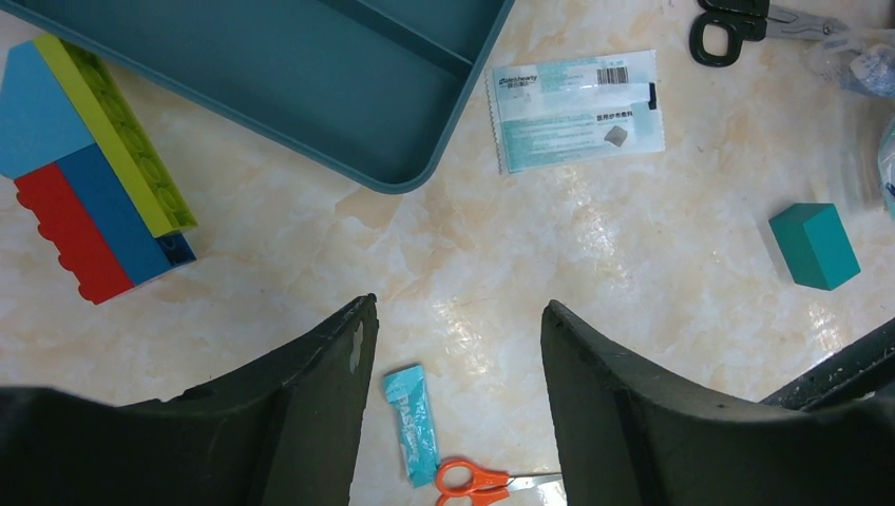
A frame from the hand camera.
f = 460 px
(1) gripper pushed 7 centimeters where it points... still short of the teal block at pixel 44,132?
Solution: Yes.
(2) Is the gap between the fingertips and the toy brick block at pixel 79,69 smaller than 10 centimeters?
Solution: No.
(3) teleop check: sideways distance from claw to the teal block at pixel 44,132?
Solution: Left: 17.9 centimeters.
